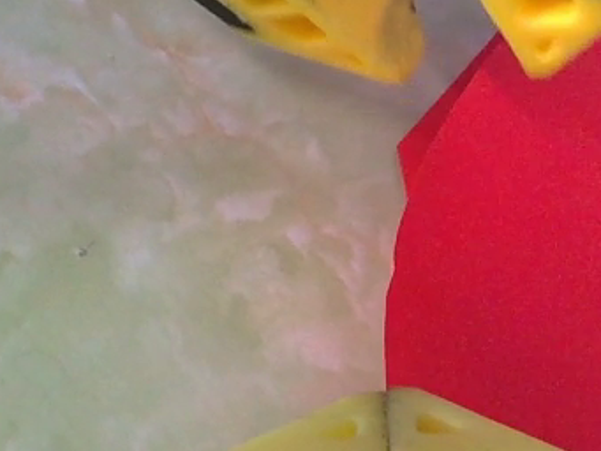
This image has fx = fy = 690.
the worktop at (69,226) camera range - 16.4 centimetres
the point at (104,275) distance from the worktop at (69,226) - 1.5 centimetres
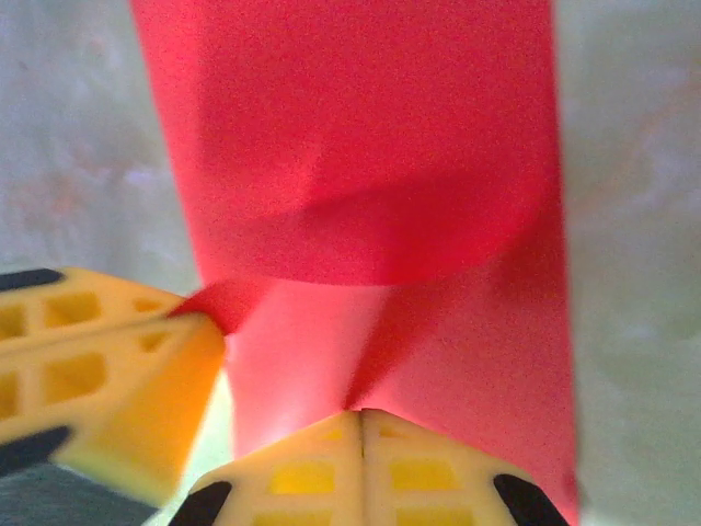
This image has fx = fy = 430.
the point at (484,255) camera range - 7.9 centimetres
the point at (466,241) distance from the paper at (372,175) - 2.3 centimetres
